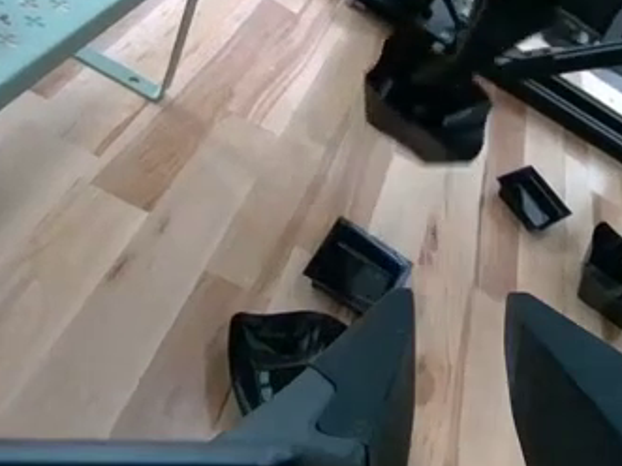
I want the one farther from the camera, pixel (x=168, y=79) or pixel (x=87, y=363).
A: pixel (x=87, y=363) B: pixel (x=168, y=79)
B
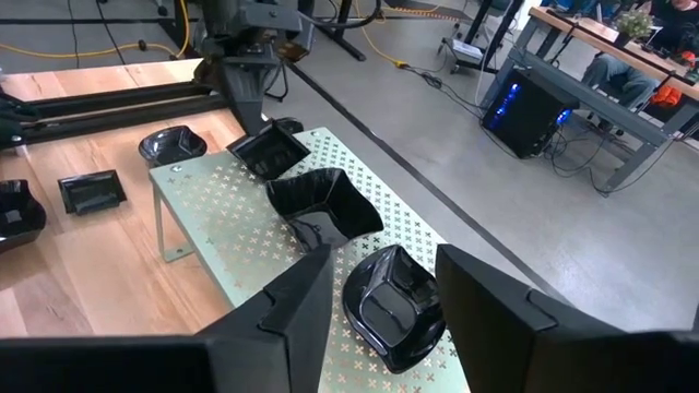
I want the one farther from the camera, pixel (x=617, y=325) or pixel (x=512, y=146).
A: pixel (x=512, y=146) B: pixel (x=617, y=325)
A
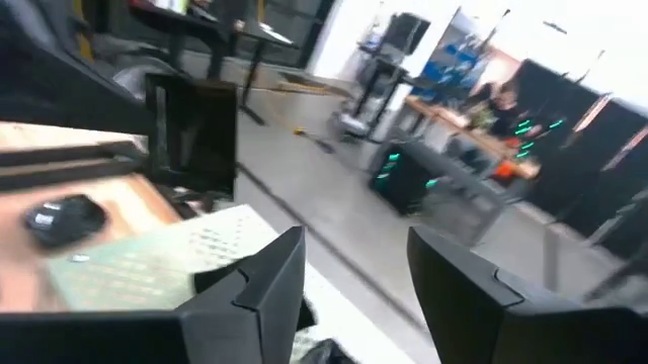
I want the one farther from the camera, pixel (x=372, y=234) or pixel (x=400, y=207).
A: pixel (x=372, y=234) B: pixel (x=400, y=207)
B
